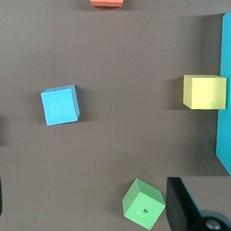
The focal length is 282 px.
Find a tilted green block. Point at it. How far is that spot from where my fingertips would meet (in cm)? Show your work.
Where the fingertips would meet: pixel (86, 183), depth ≈ 16.4 cm
Tilted green block: pixel (144, 203), depth ≈ 54.4 cm
Forward = object depth - fingertip depth = 54.4 - 16.4 = 38.0 cm
Right of the fingertips ≈ 8.7 cm
Down from the fingertips ≈ 17.9 cm
Straight-line distance = √(forward² + right² + down²) = √(38.0² + 8.7² + 17.9²) = 42.9 cm
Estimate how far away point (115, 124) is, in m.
0.59
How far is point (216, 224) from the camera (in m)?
0.10
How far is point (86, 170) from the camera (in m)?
0.60
